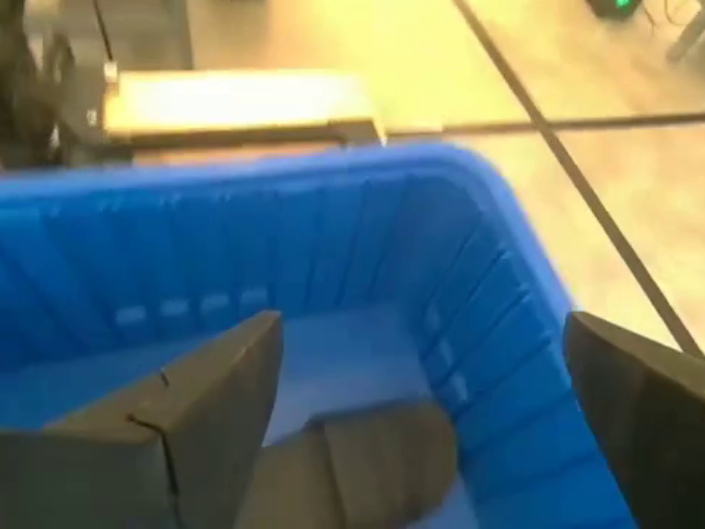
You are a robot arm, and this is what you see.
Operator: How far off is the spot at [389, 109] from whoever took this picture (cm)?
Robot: 195.0
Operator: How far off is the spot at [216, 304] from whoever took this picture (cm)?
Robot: 37.8
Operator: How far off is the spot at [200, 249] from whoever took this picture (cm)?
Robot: 31.2
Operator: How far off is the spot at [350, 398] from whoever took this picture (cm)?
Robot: 40.2
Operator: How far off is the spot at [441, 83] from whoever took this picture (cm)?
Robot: 210.9
